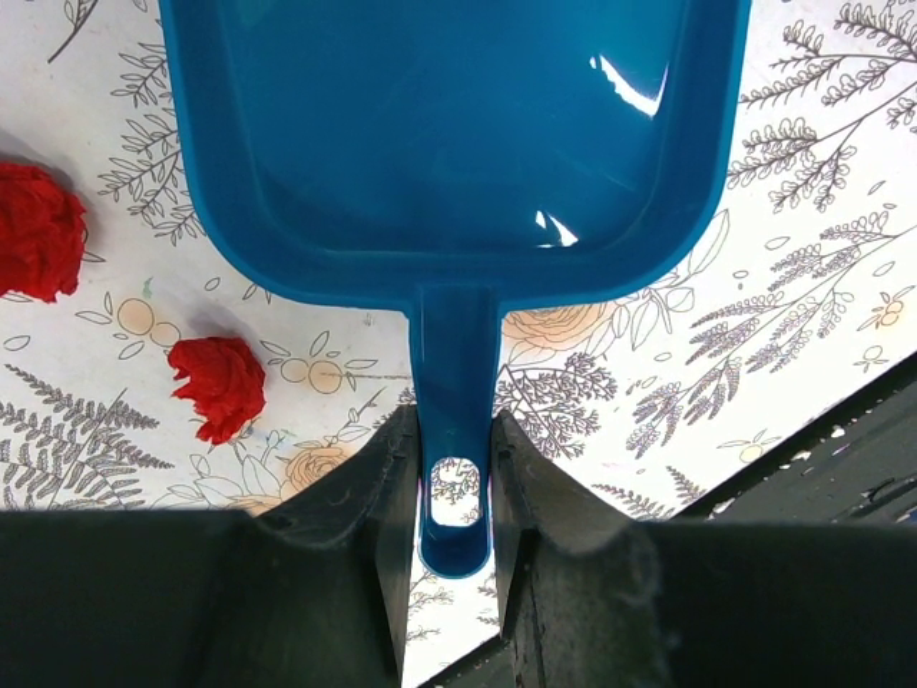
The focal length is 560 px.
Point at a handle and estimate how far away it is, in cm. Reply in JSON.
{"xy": [456, 318], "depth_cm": 13.1}
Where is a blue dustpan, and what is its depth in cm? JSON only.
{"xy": [450, 164], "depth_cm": 13.9}
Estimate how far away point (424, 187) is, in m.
0.14
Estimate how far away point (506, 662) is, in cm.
8.8
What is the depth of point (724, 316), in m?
0.18
